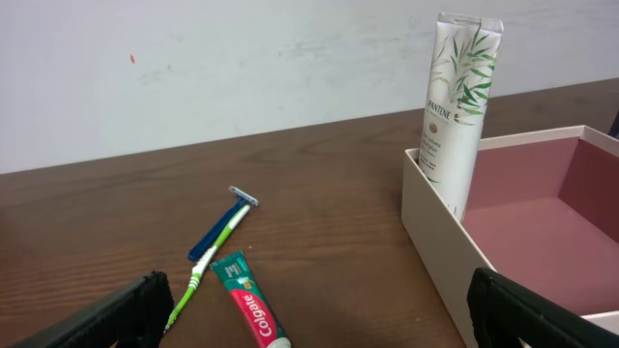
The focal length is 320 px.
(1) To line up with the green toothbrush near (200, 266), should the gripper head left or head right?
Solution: Left
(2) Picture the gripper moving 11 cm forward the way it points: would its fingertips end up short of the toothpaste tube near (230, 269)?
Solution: Yes
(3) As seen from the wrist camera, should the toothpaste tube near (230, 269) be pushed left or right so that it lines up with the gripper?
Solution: Right
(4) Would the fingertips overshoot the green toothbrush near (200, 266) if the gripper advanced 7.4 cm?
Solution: No
